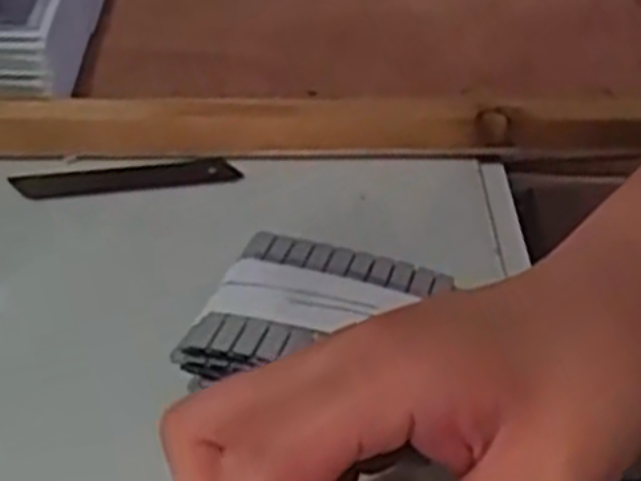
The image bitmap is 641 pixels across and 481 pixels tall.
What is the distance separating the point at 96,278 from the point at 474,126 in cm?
18.8

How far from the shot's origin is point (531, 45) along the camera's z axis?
1.834ft

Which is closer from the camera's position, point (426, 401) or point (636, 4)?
point (426, 401)

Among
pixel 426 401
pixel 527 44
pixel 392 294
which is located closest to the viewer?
pixel 426 401

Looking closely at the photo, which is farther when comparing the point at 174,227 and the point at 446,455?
the point at 174,227

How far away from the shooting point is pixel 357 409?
230mm

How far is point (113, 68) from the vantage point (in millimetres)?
521

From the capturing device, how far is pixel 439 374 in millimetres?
232

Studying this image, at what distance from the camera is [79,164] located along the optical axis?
18.66 inches

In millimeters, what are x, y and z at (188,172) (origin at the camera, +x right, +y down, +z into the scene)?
(-62, -32, 472)

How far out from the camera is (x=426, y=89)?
1.651 ft

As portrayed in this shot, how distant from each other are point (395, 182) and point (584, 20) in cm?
19.2

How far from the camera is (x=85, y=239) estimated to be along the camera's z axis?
442 millimetres

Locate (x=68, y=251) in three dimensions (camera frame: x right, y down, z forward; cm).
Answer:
(-10.8, 0.5, 43.5)

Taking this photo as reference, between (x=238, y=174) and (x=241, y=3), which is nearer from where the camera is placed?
(x=238, y=174)

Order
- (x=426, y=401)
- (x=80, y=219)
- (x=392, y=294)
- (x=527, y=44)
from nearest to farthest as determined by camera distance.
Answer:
(x=426, y=401) → (x=392, y=294) → (x=80, y=219) → (x=527, y=44)

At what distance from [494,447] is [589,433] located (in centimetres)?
2.2

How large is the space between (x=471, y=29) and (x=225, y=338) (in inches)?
11.56

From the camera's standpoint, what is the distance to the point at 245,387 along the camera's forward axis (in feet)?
0.83

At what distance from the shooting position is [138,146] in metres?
0.47

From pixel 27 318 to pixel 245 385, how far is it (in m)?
0.19

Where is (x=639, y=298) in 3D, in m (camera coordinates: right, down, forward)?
(0.080, 0.014, 0.257)

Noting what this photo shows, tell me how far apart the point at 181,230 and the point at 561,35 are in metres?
0.26
